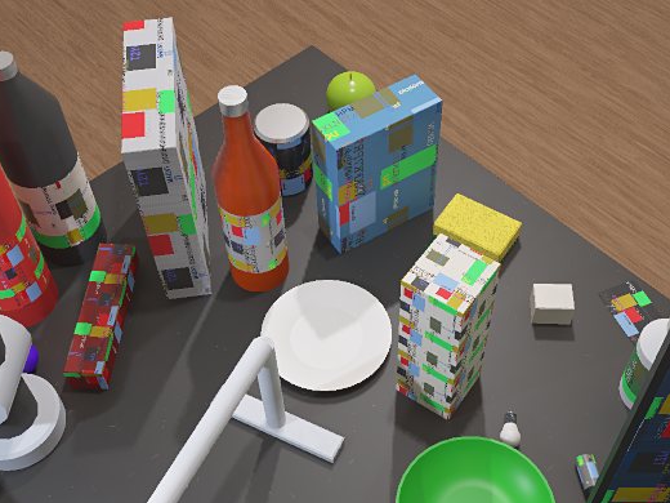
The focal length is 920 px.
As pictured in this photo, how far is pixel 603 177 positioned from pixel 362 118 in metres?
1.419

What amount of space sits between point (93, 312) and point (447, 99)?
161.6 centimetres

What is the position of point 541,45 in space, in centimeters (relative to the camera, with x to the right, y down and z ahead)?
(59.9, -59.5, 265.7)

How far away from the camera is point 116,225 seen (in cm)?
124.9

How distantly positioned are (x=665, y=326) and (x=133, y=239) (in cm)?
68.3

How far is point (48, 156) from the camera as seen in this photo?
105.6 cm

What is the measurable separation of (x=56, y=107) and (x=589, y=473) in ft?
2.364

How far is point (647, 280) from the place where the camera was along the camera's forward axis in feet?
7.015

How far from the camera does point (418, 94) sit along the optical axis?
110.2cm

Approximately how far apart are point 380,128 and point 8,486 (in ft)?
1.919

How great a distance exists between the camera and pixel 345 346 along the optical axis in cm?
111.4

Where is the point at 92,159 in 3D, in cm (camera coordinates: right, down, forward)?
(-64.4, -24.4, 243.5)

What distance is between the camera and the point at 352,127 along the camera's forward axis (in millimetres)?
1072

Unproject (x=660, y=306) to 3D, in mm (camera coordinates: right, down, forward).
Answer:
(406, 68, 1140)

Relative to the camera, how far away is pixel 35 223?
1.145m

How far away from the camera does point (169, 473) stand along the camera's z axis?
2.715 ft

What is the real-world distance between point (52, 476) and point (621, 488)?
2.013 ft

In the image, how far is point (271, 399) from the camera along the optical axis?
98.4cm
